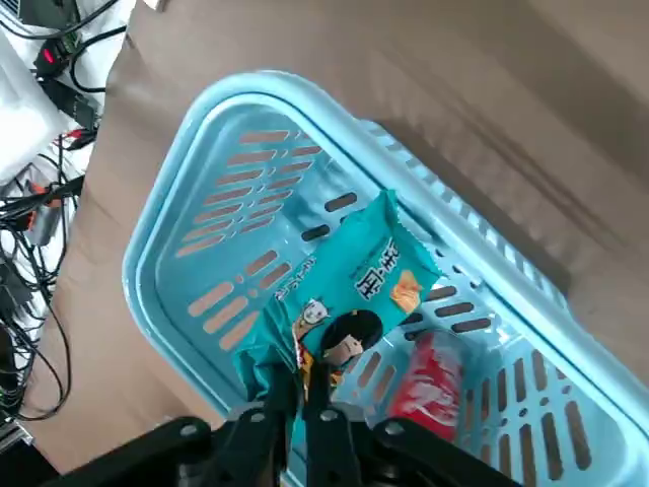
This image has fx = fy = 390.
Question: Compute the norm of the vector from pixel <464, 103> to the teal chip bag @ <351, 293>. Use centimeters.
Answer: It's about 24.1 centimeters.

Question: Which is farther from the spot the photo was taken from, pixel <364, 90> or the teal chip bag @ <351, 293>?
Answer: Looks like pixel <364, 90>.

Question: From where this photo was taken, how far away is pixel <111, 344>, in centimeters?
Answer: Around 67.5 centimeters.

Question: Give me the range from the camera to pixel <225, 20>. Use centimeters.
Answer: Approximately 38.3 centimeters.

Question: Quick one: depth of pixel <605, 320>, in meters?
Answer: Roughly 0.330 meters from the viewpoint.

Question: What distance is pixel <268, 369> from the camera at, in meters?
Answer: About 0.145 meters.

